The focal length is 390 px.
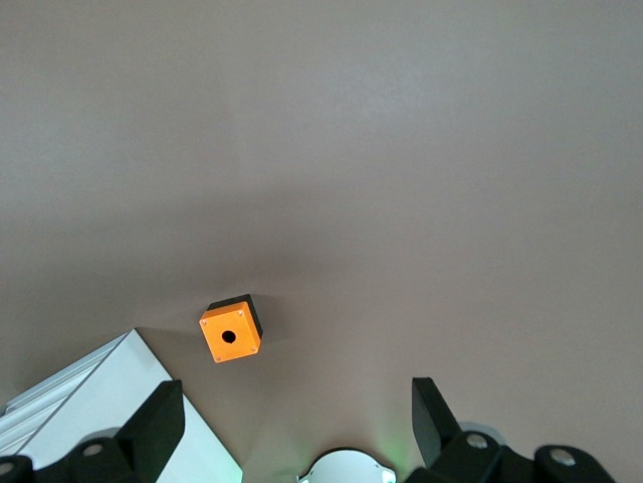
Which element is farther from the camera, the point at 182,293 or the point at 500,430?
the point at 500,430

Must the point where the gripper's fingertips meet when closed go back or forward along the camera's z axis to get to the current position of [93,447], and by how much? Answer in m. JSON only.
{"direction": "back", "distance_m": 0.060}

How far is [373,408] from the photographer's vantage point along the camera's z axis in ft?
2.330

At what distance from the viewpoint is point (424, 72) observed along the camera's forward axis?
0.561 metres

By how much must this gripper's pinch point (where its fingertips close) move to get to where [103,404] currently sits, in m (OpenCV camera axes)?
(-0.283, 0.155, 0.352)

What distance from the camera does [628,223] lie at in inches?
24.43

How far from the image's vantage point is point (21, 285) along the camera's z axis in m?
0.642

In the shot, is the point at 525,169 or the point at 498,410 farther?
the point at 498,410

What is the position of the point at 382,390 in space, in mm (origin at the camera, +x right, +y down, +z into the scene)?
(106, 267, 700)

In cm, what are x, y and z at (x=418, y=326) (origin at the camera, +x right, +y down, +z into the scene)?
(16.2, 14.3, 66.7)

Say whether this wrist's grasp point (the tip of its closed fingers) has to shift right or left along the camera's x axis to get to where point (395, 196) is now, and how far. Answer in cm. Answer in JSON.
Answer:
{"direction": "right", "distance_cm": 12.3}

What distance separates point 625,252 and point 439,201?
1.066ft

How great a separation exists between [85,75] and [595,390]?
0.995 metres

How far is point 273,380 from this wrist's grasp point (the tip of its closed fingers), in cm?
56.8

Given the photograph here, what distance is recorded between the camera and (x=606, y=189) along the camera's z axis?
23.85 inches

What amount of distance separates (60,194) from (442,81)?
1.995 feet

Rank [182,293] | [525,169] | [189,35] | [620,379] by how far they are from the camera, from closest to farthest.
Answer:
[189,35] → [525,169] → [182,293] → [620,379]

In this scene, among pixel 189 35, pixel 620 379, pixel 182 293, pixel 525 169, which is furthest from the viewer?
pixel 620 379

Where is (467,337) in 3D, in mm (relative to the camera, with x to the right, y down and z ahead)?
(250, 164, 673)

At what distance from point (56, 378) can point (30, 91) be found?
453mm

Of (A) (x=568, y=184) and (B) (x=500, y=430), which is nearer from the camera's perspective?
(A) (x=568, y=184)

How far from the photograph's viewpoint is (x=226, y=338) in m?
0.607

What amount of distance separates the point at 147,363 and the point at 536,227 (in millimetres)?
673

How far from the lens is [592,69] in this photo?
560mm

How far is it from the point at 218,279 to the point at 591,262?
0.617 meters

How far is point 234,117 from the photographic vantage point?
576 mm

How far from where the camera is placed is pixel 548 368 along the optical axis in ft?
2.265
